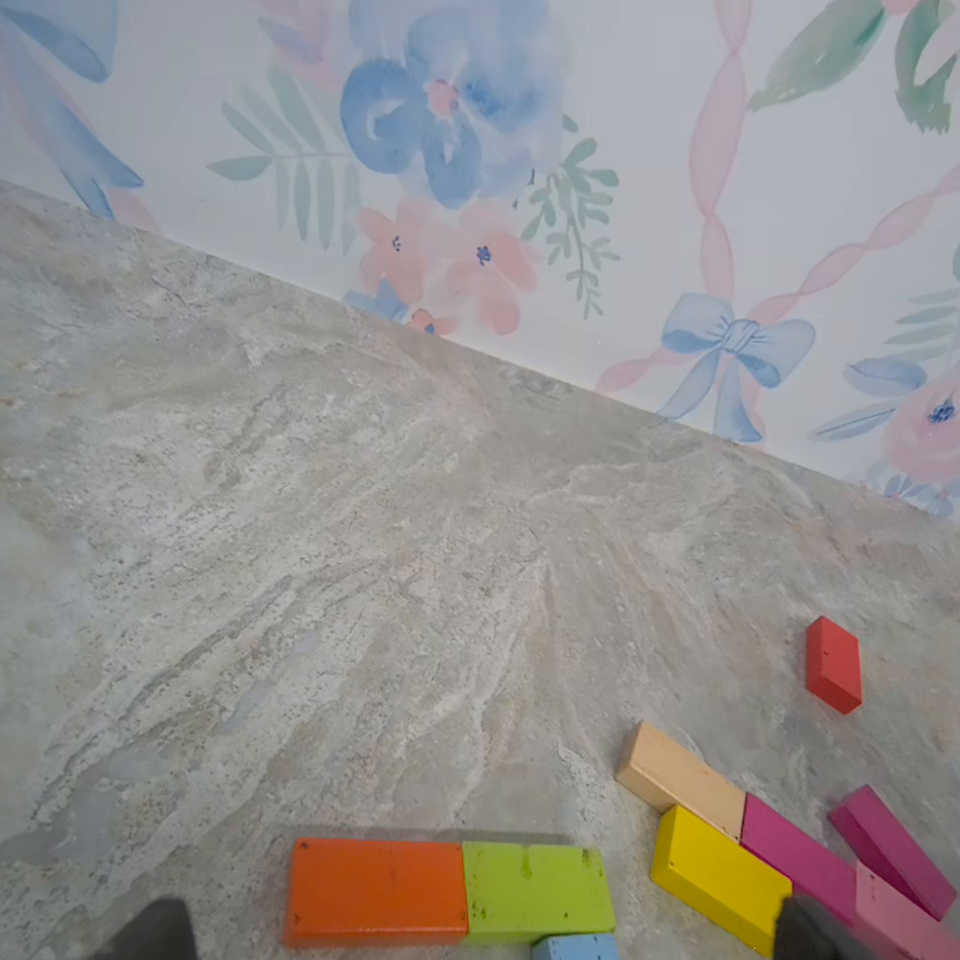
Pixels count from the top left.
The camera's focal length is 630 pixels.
1. Distance of the yellow block seen at (703, 868) from the lens (mm)? Roughly is fine.
Estimated at 262 mm.
2. How long is it, the orange block seen at (377, 892) (mm)? Roughly is fine.
58 mm.
3. Give the depth of the orange block seen at (377, 892) relative to the camera. [mm] Roughly is fine.
I'd estimate 210 mm.
